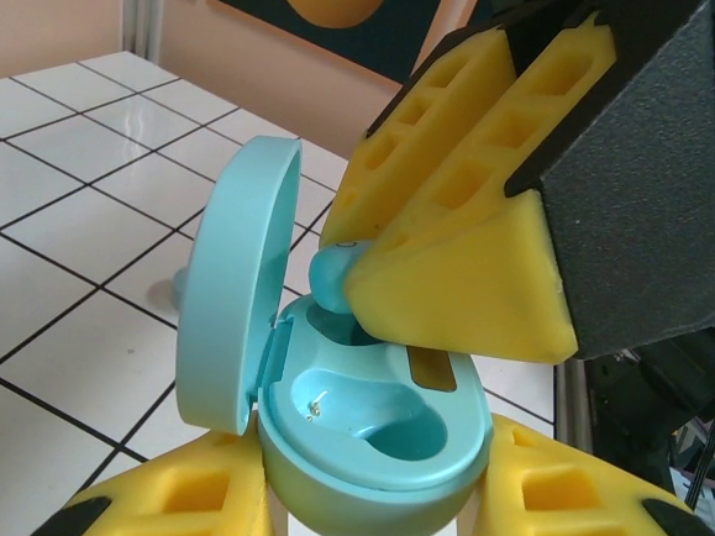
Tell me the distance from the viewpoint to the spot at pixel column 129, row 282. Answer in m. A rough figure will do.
0.40
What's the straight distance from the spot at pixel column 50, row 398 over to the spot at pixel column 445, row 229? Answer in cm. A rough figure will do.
33
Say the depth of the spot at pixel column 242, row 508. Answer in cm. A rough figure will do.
6
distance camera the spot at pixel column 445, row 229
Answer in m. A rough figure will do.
0.08
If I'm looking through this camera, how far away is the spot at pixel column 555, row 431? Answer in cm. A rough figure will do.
44
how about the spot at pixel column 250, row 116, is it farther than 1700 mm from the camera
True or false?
False.
